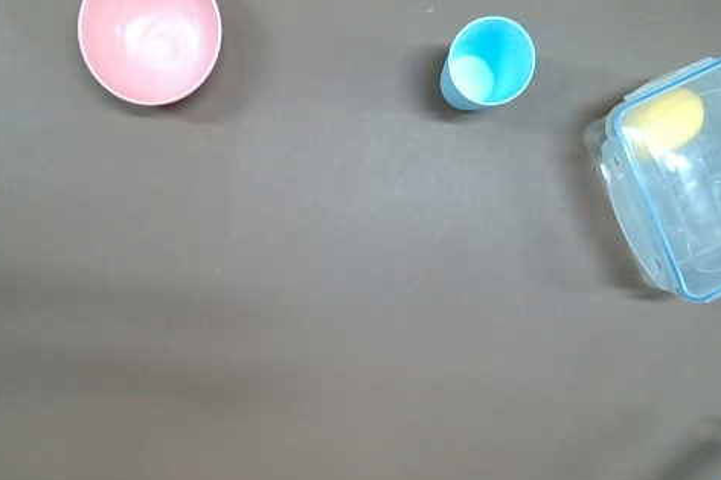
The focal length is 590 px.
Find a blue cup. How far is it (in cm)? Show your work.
Location: (488, 70)
Edges: (488, 17), (488, 107)
Apparent size = 107 − 17 = 90 px
Actual size ≈ 8.3 cm
Distance = focal length × actual size ÷ apparent size = 590 × 8.3 ÷ 90 = 54.4 cm
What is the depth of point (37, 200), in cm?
61.8
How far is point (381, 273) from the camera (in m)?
0.620
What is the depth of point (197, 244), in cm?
62.1
